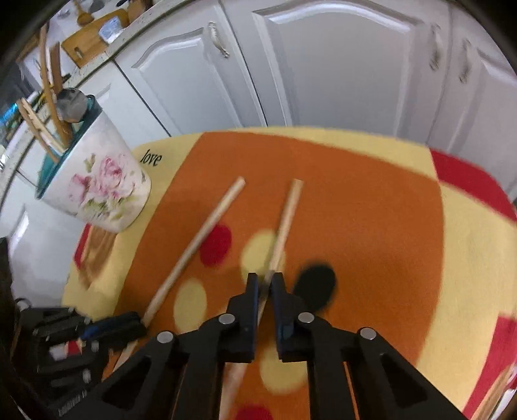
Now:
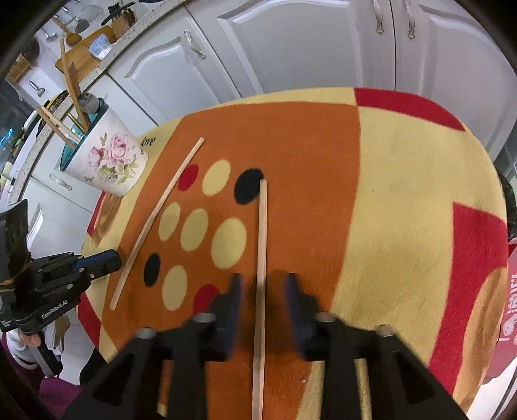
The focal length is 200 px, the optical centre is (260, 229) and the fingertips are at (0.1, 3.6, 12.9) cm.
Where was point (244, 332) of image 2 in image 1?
out of view
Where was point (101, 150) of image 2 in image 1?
[87, 179]
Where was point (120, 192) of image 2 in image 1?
[113, 229]
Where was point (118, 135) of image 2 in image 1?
[112, 156]
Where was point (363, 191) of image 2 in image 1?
[440, 314]
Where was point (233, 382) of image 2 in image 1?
out of view
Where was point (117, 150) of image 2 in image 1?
[109, 178]
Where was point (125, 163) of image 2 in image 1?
[121, 197]
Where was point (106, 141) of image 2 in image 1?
[93, 165]
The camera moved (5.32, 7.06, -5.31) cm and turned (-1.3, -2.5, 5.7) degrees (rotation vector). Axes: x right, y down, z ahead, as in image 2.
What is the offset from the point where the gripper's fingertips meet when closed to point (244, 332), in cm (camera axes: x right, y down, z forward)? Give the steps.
In image 1: out of view, so can't triangulate
Depth by eye ~ 12.7 cm
Right of the camera ~ -1.1 cm
Down from the camera ~ 7.3 cm
Offset = (right, down, depth) - fingertips = (-1.1, 7.3, 12.7) - (0.1, 3.6, 12.9) = (-1.2, 3.7, -0.2) cm
Between the fingers? no
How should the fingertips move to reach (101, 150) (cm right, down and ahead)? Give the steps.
In image 1: (87, 179)
Lens distortion: too large to triangulate
Depth by eye ~ 18.3 cm
Right of the camera ~ -20.7 cm
Down from the camera ~ -10.3 cm
Offset = (right, down, depth) - fingertips = (-20.7, -10.3, 18.3) - (0.1, 3.6, 12.9) = (-20.8, -13.9, 5.4) cm
Between the fingers? no
